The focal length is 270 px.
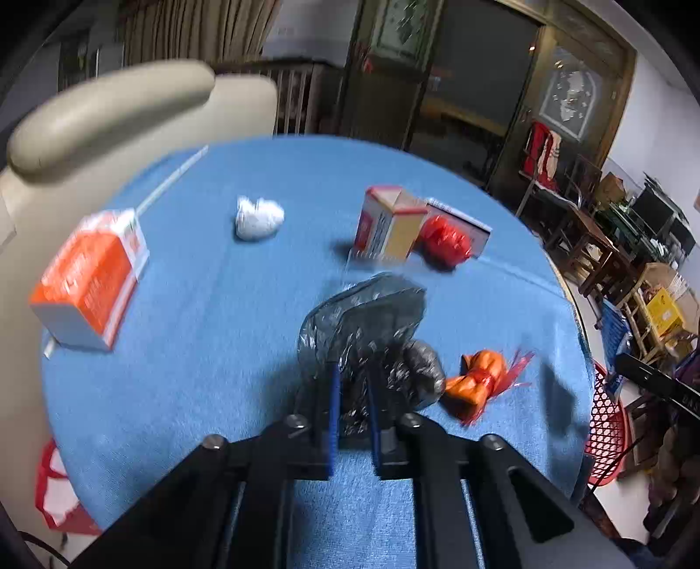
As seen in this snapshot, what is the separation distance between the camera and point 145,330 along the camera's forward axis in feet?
0.638

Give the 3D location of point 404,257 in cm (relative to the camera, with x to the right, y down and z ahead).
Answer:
(6.5, -5.0, 30.8)

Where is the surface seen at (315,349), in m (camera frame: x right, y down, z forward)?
(-0.018, 0.026, 0.143)

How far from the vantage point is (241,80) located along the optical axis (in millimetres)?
588

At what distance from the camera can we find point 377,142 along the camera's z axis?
198.1 cm

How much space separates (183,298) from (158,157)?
1.576ft

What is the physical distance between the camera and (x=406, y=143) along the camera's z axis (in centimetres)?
224.3

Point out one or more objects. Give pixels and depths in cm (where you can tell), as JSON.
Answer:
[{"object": "orange box", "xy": [92, 280]}, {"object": "orange wrapper", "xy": [481, 383], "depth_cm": 19.2}, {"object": "white paper ball", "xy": [258, 217], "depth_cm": 29.1}, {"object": "blue tablecloth", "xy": [210, 333], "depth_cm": 21.0}, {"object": "red-and-yellow box", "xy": [387, 226], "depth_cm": 25.9}, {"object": "crumpled black plastic bag", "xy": [372, 333], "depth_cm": 14.1}]

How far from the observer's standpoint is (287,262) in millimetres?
284

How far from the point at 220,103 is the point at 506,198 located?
263.6 centimetres

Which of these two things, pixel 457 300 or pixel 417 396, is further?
pixel 457 300

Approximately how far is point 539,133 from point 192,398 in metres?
2.816

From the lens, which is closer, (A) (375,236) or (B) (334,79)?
(A) (375,236)

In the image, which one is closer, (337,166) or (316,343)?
(316,343)

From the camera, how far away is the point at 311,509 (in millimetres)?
135

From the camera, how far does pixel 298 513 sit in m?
0.131

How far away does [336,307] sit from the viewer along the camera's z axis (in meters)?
0.150

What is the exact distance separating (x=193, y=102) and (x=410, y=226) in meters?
0.640
